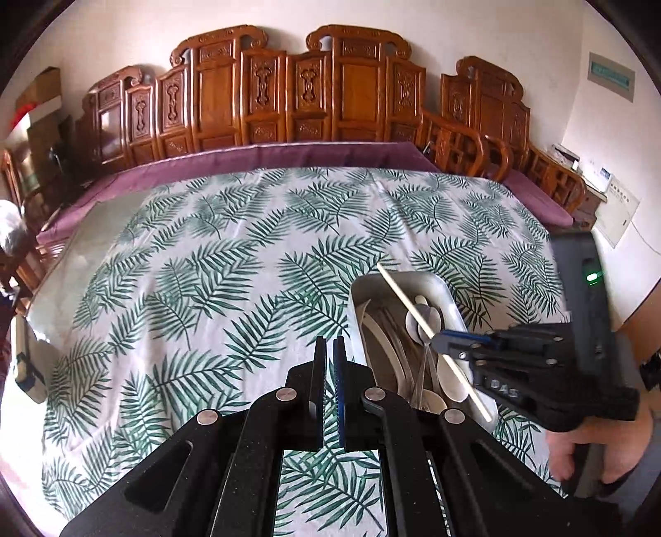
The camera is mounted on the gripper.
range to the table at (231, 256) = 15.1 inches
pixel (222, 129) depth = 40.0 inches
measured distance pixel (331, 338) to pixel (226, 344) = 5.0 inches
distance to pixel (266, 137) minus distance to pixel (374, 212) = 23.6 inches
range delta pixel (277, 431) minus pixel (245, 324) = -9.4 inches
